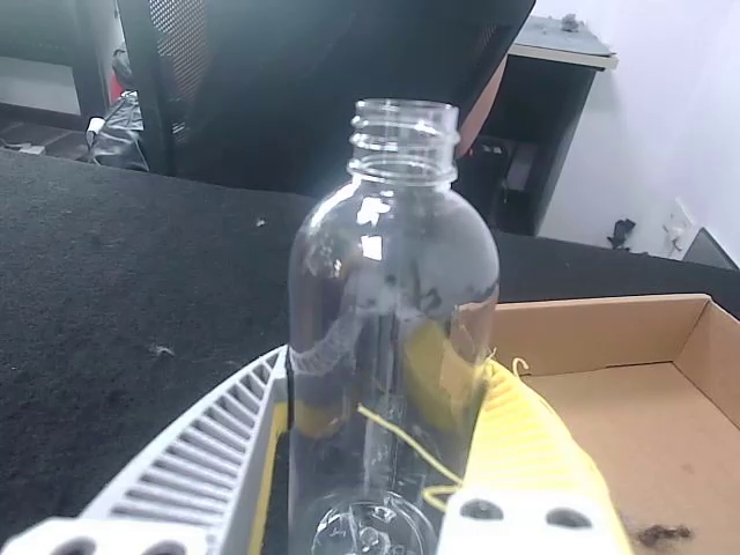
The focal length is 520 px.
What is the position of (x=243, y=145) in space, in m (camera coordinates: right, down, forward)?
(-0.140, -0.155, 0.653)

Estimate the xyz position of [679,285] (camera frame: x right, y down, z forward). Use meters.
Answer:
(0.250, 0.011, 0.409)

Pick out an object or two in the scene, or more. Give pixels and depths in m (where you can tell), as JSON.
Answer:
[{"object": "bottle", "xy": [393, 334]}, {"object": "box", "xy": [630, 383], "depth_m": 0.311}]

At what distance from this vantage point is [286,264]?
0.371 m

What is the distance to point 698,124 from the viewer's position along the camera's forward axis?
4.765 feet

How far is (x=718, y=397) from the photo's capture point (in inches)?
11.79

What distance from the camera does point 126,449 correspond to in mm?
236

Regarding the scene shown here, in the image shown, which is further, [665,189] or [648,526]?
[665,189]

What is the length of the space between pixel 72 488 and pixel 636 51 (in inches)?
71.54

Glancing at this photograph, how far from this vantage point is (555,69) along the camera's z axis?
1719mm

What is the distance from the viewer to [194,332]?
0.303 meters

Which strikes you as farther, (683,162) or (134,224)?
(683,162)

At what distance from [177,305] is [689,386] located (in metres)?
0.311

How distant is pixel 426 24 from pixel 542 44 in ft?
3.726

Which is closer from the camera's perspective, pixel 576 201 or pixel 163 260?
pixel 163 260

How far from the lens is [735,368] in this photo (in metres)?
0.289

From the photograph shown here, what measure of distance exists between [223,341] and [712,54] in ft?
5.246

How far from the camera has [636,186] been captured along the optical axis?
169.1 cm
